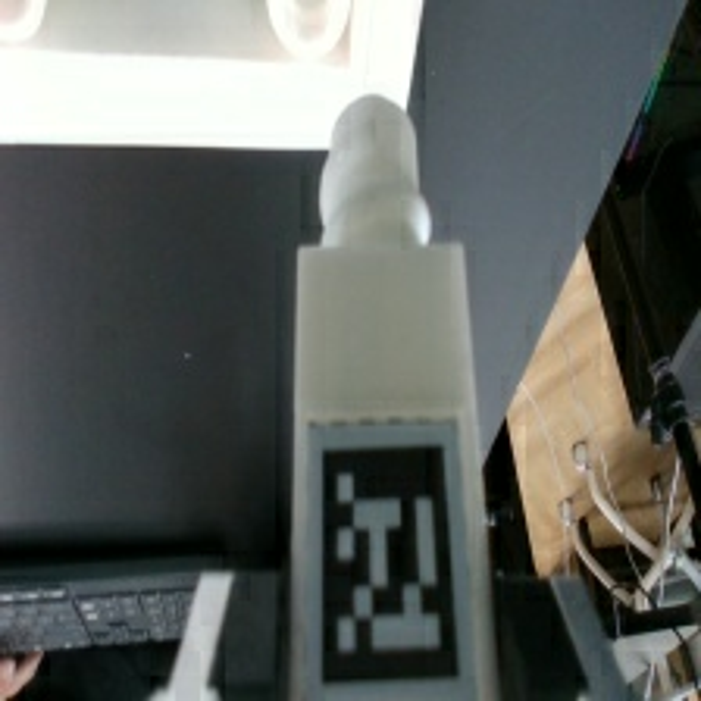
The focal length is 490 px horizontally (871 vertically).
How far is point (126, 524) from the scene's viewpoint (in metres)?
0.464

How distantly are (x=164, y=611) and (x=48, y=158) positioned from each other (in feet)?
1.283

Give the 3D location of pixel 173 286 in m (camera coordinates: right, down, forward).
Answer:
(-0.115, -0.021, 0.312)

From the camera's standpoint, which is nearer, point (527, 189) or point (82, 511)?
point (527, 189)

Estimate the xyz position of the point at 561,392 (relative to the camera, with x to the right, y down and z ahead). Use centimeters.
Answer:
(83.7, 10.9, 201.5)

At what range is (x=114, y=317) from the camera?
0.320 metres

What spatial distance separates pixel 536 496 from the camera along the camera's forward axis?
2.413 metres

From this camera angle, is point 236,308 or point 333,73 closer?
point 333,73

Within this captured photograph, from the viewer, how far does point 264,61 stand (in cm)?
21.0

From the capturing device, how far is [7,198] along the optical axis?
0.264 meters

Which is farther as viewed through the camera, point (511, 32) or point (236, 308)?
point (236, 308)

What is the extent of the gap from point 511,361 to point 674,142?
1200 mm

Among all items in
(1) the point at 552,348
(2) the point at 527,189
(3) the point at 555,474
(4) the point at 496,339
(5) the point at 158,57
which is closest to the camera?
(5) the point at 158,57

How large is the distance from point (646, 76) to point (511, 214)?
8.3cm

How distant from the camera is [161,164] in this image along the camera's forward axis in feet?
0.870

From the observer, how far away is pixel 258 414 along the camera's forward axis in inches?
15.68

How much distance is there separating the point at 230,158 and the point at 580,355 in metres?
1.859

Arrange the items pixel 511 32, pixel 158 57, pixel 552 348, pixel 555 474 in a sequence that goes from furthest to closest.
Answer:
pixel 555 474, pixel 552 348, pixel 511 32, pixel 158 57

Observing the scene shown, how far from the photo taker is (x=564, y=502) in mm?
2406

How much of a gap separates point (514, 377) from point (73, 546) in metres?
0.418

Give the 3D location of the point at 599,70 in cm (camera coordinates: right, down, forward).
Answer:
(13.3, -8.4, 27.0)

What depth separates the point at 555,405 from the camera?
2050mm

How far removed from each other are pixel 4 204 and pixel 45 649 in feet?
1.457
